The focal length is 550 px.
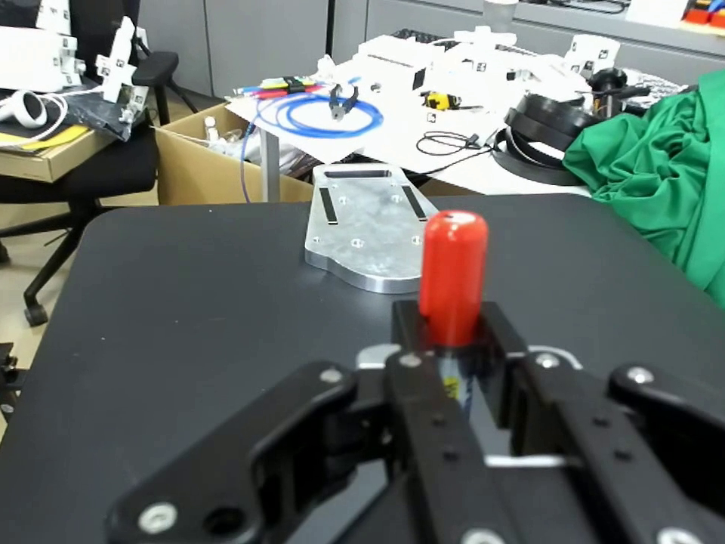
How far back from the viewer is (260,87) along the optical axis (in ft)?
3.815

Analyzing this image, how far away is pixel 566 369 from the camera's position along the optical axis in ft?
0.413

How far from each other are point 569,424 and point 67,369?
1.588ft

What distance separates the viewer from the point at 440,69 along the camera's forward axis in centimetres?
126.5

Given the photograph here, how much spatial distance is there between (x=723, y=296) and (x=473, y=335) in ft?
2.461

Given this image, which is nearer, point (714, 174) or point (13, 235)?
point (714, 174)

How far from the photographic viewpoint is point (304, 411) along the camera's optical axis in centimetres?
10.7

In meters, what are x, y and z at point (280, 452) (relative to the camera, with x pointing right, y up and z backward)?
(-0.015, -0.032, -0.098)

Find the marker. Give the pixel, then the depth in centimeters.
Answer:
[454, 276], 16.1 centimeters

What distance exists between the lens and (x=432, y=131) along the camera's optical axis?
1038mm

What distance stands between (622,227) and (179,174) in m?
1.245

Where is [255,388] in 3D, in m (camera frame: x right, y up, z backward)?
(-0.092, -0.101, -0.475)

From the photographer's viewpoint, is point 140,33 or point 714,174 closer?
point 714,174

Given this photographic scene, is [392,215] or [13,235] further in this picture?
[13,235]

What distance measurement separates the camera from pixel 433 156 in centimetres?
97.3

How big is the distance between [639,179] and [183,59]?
2853mm

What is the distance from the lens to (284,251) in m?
0.648

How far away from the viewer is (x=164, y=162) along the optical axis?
1.619m
